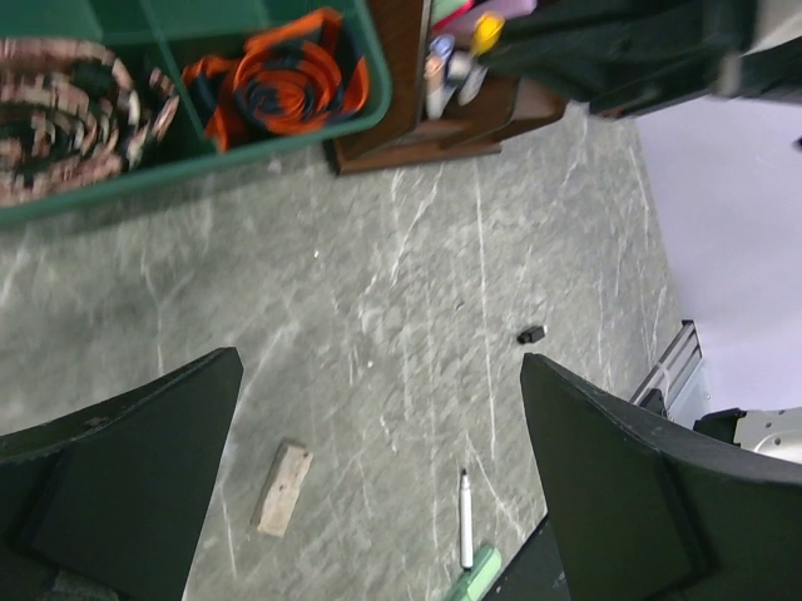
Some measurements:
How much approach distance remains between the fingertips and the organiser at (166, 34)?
15.9 centimeters
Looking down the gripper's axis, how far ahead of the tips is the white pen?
4.6 centimeters
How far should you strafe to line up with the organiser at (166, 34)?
10.6 centimeters left
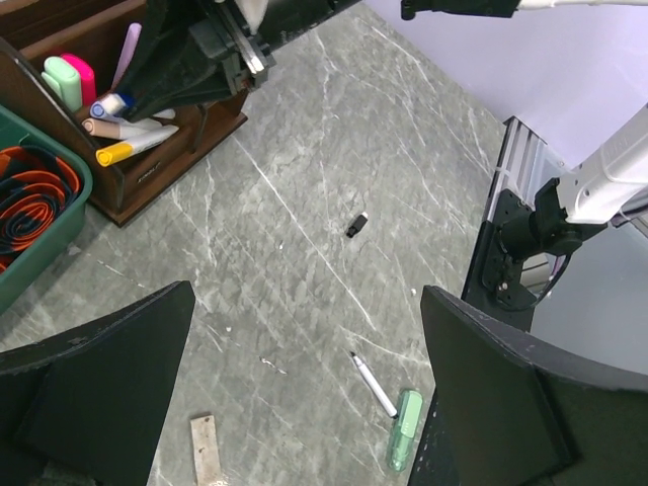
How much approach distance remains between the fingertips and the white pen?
9.0 centimeters
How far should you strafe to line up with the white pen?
5.6 centimeters right
